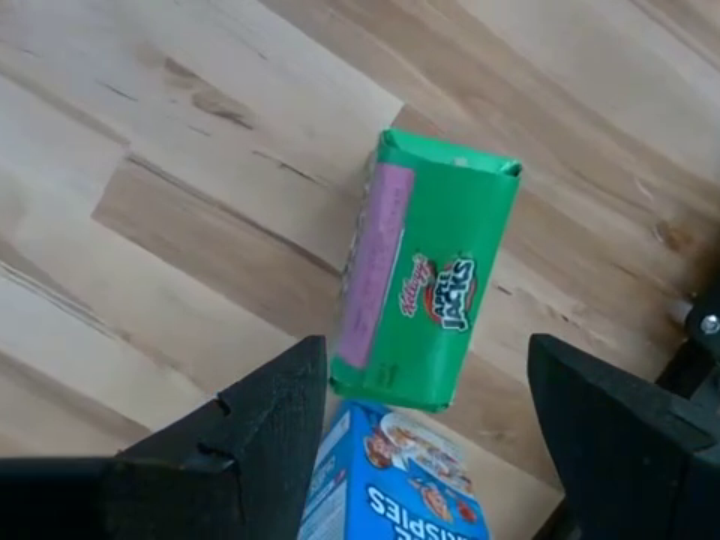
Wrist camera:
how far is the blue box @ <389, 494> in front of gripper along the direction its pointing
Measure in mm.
About 58mm.
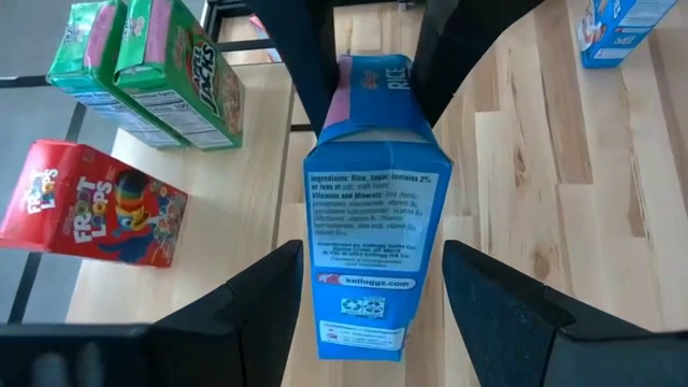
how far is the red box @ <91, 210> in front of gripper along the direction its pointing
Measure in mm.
About 124mm.
